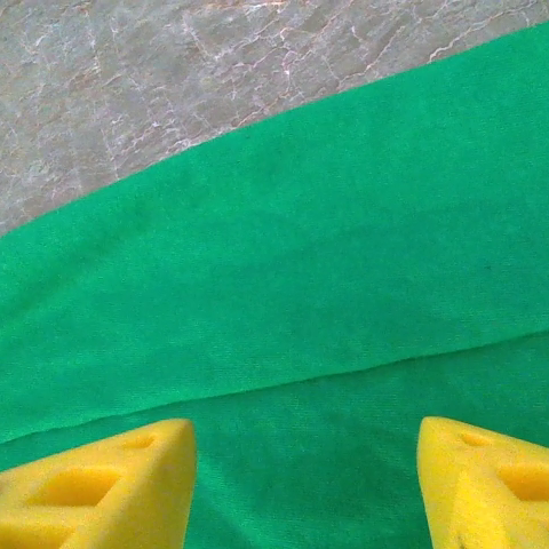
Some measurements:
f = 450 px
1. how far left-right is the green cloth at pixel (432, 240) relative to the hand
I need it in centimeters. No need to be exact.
right 4 centimeters
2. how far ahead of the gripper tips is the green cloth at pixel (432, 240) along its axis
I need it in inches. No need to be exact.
2 inches
